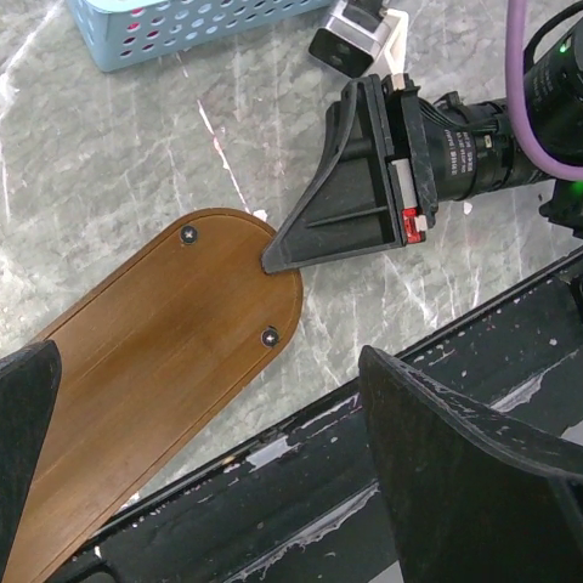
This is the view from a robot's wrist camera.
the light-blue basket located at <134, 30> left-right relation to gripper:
left
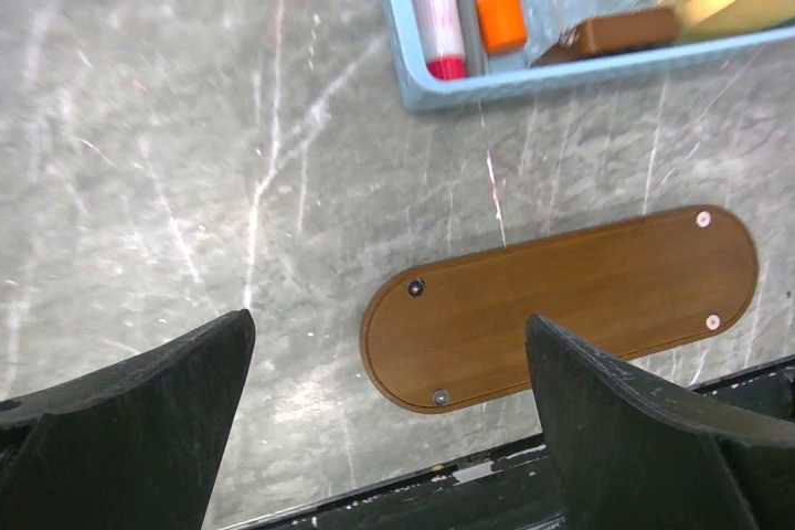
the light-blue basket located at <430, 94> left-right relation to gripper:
right
